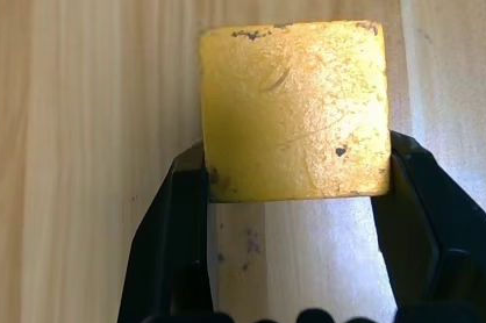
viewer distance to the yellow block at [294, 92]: 11.0 centimeters
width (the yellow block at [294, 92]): 4.4 centimeters
